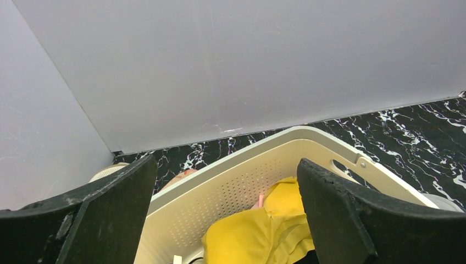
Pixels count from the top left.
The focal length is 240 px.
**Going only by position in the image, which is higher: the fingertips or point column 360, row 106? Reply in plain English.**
Point column 360, row 106 is higher in the image.

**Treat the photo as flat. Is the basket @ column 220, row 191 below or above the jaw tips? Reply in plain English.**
In the photo, the basket @ column 220, row 191 is below the jaw tips.

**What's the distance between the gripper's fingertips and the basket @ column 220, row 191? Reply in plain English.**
The basket @ column 220, row 191 lies roughly 28.7 cm from the fingertips.

